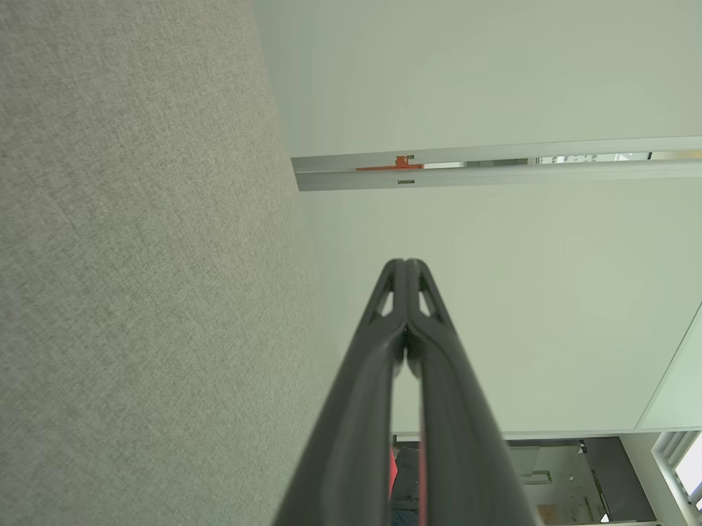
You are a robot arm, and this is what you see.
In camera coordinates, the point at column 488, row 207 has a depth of 0.726 meters.
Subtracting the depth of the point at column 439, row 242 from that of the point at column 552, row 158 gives -0.152 meters.
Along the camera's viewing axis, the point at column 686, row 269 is 0.716 meters out.
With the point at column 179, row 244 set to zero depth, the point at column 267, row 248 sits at 0.105 meters.
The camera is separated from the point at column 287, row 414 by 0.365 meters.
